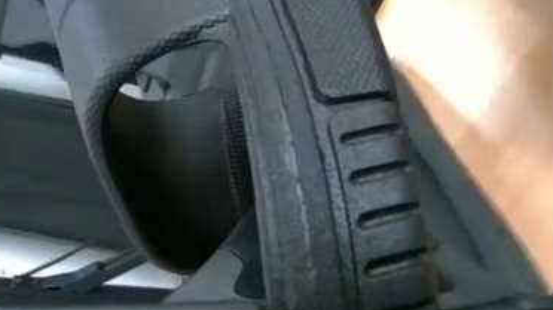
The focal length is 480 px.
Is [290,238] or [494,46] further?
[494,46]

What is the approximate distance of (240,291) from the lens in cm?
6.3

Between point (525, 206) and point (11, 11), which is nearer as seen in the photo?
point (525, 206)

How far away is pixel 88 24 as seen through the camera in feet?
0.29

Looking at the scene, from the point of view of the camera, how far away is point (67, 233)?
9.961 feet

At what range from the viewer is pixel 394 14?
0.50 metres

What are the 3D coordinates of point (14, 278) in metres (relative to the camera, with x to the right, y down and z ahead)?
(-0.345, 0.161, 0.639)

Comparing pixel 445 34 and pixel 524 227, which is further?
pixel 445 34

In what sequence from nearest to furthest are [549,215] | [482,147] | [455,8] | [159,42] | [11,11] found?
[159,42] → [549,215] → [482,147] → [455,8] → [11,11]

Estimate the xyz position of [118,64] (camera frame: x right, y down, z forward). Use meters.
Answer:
(-0.027, -0.016, 0.082)

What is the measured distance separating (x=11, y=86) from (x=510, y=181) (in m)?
3.54

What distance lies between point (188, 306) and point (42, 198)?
3.32 m

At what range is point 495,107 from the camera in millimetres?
194

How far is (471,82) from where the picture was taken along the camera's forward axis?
0.688 feet

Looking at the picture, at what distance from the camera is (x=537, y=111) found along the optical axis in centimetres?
17.6

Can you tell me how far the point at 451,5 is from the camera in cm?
23.1

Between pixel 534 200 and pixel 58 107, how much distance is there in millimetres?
3329

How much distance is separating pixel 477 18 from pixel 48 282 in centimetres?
62.3

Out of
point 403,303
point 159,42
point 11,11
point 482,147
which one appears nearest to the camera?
point 403,303

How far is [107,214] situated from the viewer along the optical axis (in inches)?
123.13

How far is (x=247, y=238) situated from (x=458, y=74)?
173 millimetres

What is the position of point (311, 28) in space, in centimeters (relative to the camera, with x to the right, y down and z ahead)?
(0.5, -1.8, 6.8)

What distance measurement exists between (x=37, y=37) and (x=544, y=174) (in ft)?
1.74
